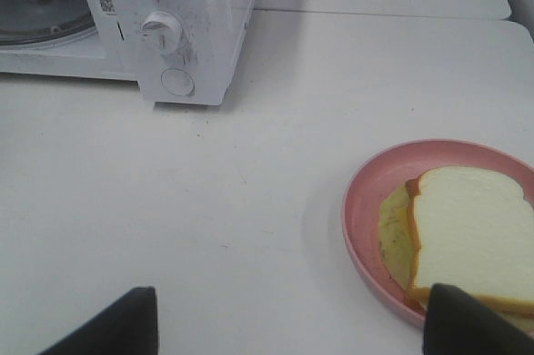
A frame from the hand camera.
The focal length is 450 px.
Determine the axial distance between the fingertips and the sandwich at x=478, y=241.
I'd say 22.2 cm.
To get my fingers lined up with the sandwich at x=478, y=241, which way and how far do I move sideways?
Should be 15.3 cm right.
